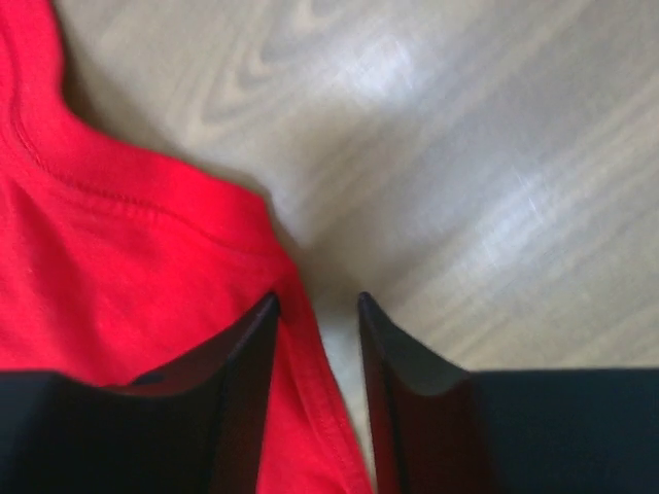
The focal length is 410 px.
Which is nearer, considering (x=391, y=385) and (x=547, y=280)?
(x=391, y=385)

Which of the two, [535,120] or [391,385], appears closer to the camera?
[391,385]

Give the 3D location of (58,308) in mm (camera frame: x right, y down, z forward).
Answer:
(-104, 22, 152)

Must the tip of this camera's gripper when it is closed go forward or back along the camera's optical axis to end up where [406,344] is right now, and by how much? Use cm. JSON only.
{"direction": "back", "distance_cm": 5.3}

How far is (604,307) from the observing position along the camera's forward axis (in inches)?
5.78

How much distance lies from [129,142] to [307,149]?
0.06 metres

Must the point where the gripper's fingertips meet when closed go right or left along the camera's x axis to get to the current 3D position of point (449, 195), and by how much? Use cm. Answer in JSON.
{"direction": "right", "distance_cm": 4.7}

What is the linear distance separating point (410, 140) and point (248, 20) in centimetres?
6.5

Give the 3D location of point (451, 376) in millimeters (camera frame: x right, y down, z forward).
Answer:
(22, 24, 75)

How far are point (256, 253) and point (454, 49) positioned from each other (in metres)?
0.09

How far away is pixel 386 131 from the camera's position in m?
0.14

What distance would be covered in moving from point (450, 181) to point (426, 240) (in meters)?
0.02

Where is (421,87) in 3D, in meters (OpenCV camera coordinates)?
(0.029, -0.053, 0.131)

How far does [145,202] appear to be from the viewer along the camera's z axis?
142mm

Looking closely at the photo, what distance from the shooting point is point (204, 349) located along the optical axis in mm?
95

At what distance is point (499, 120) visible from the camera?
13.2 centimetres

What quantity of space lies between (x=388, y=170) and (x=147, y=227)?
88 millimetres

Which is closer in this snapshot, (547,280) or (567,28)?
(567,28)

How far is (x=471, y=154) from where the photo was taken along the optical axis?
13.6 centimetres

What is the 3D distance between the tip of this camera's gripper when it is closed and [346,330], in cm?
1.8

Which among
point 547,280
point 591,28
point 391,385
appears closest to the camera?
point 391,385

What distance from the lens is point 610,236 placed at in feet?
0.46

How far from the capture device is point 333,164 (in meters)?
0.14

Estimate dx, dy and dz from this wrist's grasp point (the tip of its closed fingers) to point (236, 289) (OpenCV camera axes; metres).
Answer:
(-0.029, -0.005, 0.000)

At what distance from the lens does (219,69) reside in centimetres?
13.3

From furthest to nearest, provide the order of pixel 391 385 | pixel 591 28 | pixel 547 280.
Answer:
1. pixel 547 280
2. pixel 591 28
3. pixel 391 385
